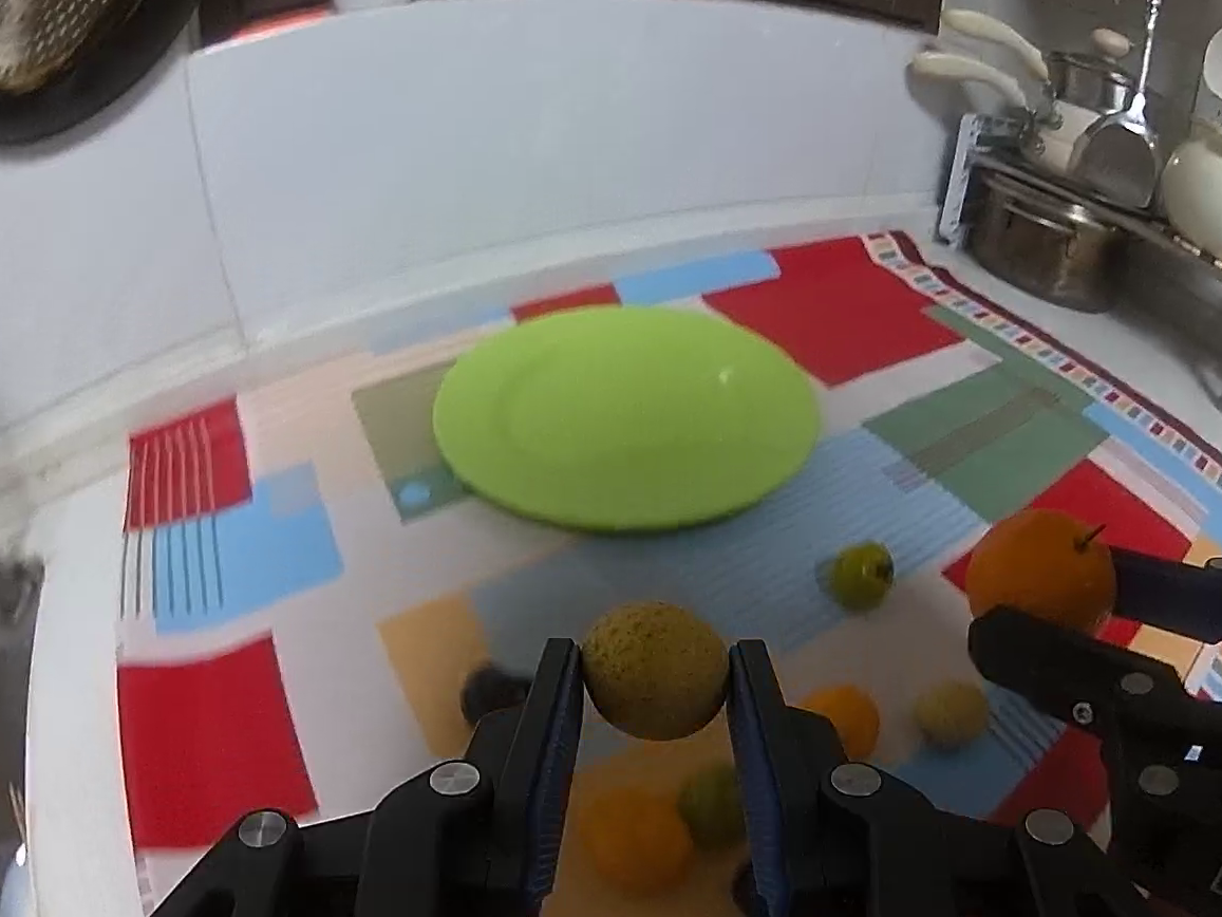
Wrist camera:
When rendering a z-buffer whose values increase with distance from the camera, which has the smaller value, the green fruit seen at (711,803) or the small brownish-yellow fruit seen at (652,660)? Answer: the small brownish-yellow fruit
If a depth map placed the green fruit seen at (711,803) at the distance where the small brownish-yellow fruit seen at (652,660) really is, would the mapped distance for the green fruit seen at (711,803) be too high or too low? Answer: too low
